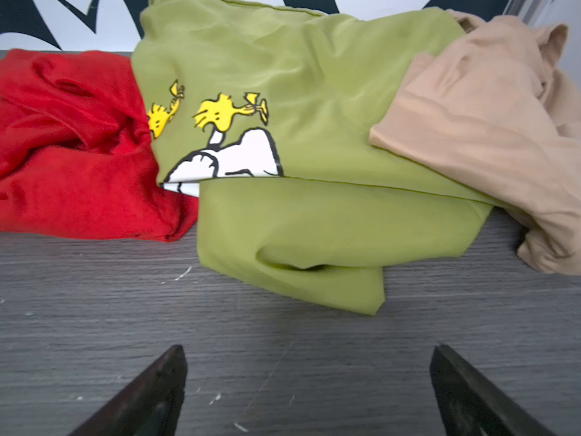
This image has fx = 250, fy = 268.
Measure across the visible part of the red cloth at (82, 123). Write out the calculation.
True span ≈ 13.4 cm
Edge pixels: (79, 238), (85, 52)
Apparent span = √((85 - 79)² + (238 - 52)²) = 186 px
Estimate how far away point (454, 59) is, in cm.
18.4
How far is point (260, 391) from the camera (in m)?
0.13
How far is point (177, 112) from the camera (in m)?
0.17
